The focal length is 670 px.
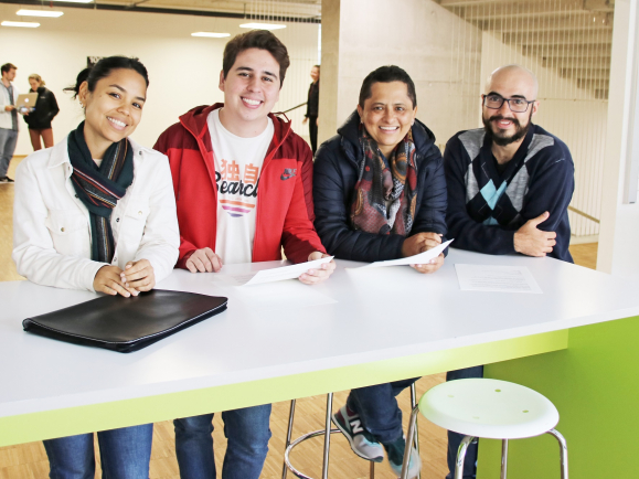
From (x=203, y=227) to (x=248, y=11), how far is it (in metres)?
10.8

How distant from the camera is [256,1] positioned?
798cm

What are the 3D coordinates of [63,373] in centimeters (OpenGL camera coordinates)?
(-46, -24, -119)

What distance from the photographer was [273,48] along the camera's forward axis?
6.84ft

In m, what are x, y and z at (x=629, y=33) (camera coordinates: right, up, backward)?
(1.78, 1.18, -3.85)

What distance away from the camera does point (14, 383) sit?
115 centimetres

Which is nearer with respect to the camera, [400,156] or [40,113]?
[400,156]

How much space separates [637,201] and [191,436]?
10.9 feet

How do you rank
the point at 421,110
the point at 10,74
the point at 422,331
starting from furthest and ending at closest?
the point at 10,74
the point at 421,110
the point at 422,331

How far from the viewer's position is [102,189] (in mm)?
1751

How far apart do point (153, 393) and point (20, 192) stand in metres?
0.84

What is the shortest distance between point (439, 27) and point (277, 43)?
5.26 m

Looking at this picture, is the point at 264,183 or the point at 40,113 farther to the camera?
the point at 40,113

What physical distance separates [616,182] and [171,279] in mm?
3124

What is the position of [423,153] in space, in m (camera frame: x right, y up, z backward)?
(0.36, 0.29, -2.30)

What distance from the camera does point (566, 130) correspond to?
6693 mm

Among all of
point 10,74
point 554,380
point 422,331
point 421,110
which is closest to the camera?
point 422,331

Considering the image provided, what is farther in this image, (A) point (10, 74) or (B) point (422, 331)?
(A) point (10, 74)

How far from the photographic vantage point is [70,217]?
1763 mm

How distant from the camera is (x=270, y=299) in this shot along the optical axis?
1695 mm

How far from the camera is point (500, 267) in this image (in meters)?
2.10

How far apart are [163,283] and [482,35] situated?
6.13m

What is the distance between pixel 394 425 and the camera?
218 centimetres
